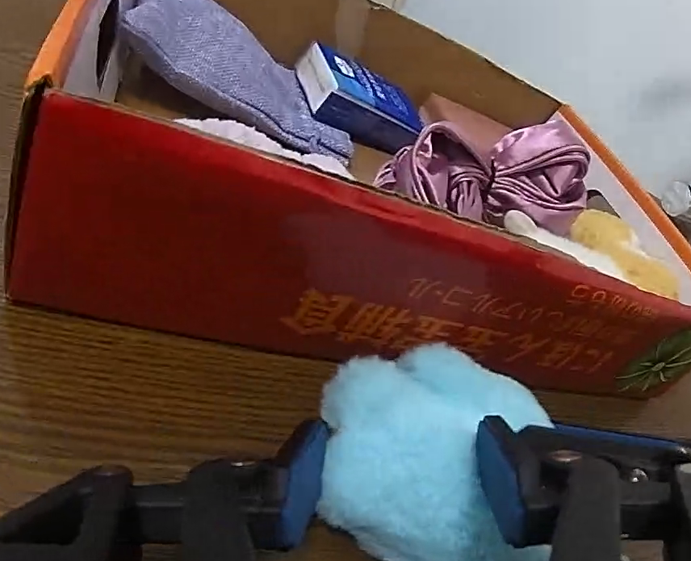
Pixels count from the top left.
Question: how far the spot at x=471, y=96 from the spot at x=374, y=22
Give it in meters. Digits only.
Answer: 0.090

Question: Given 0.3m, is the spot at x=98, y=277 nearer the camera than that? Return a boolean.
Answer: true

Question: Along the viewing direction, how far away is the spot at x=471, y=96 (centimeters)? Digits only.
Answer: 39.8

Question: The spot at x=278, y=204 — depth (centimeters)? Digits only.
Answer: 15.3

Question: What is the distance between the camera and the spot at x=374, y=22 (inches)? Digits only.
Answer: 13.8

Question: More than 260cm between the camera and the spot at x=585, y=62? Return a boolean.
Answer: false

